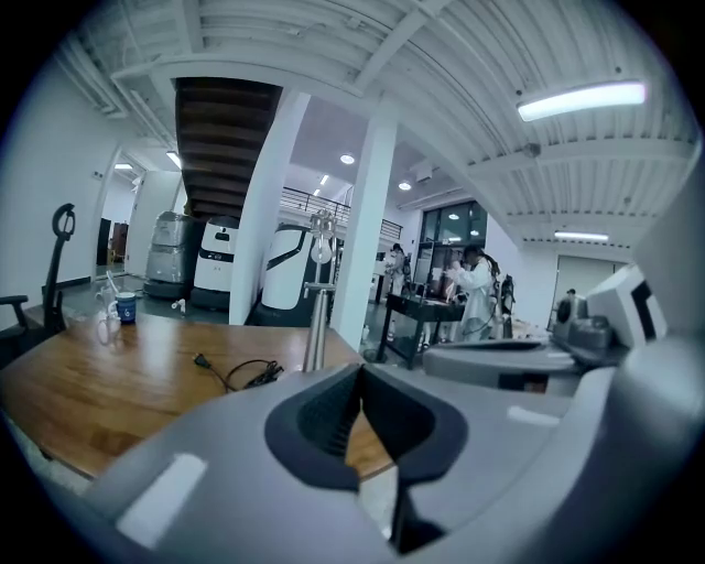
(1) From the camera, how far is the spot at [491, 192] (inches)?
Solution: 85.8in.
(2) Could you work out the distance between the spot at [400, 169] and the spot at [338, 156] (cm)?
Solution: 225.9cm.
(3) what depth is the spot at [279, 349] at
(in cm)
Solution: 45.7cm.
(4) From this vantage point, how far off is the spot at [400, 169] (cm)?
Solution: 525.4cm.
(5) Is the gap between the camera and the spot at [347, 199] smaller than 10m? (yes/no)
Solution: Yes.
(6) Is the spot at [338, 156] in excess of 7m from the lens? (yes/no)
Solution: No.
